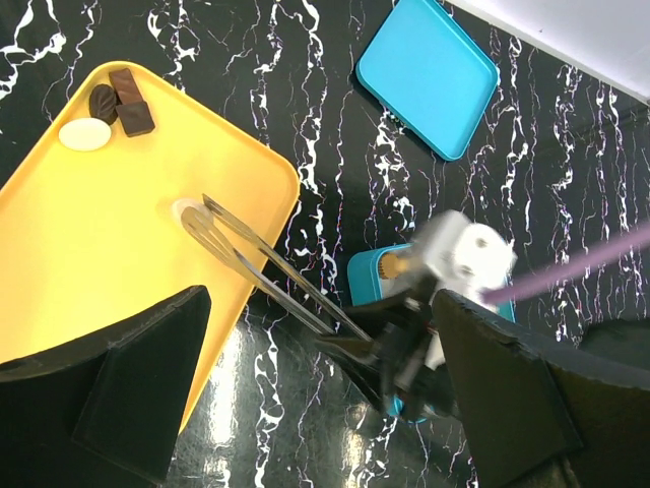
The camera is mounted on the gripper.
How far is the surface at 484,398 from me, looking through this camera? approximately 0.105 m
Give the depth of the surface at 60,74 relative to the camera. approximately 0.352 m
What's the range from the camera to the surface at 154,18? approximately 0.392 m
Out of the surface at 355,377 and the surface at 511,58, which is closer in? the surface at 355,377
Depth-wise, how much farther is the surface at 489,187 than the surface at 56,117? approximately 0.224 m
